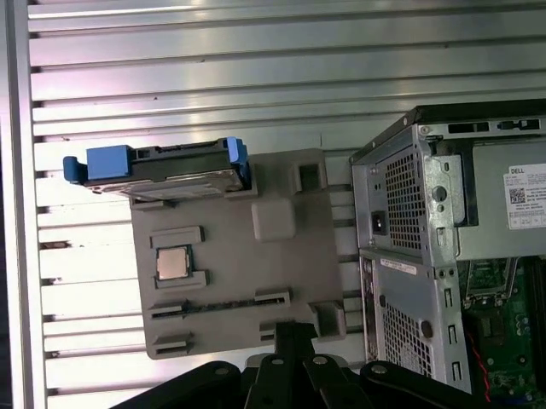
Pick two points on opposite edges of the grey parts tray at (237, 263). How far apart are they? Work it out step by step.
Actual span ≈ 21.5 cm
Opposite edges: (137, 265), (334, 241)
Span in pixels = sqrt((334 - 137)^2 + (265 - 241)^2) = 198 px
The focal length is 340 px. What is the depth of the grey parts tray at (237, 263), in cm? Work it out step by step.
Distance = focal length * actual span / span in pixels = 340 * 21.5 / 198 = 36.9 cm
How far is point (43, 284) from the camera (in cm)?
37.3
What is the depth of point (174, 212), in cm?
36.8
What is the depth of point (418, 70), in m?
0.391
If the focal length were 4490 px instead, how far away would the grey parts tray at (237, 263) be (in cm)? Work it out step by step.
Distance = focal length * actual span / span in pixels = 4490 * 21.5 / 198 = 487.6 cm
